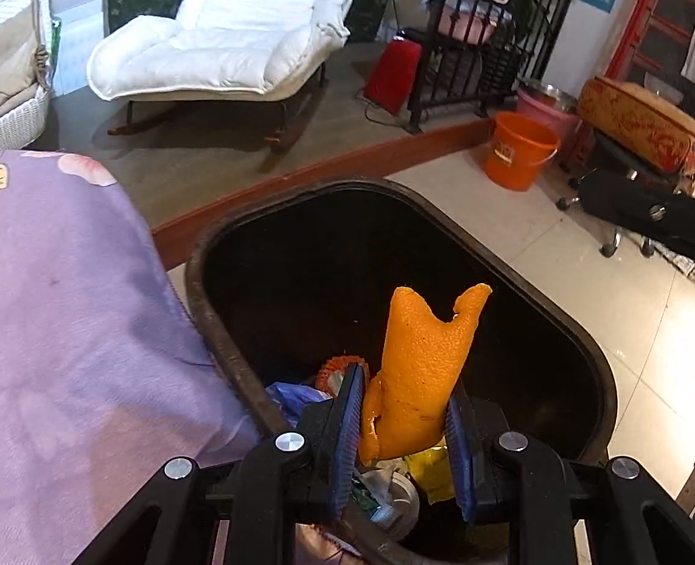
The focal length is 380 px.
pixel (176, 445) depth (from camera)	12.8 cm
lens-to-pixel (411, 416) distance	10.1 cm
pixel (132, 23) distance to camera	86.1 cm
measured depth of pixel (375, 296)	40.7 cm
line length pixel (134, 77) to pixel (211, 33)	39.9 cm
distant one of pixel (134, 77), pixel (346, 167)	pixel (346, 167)
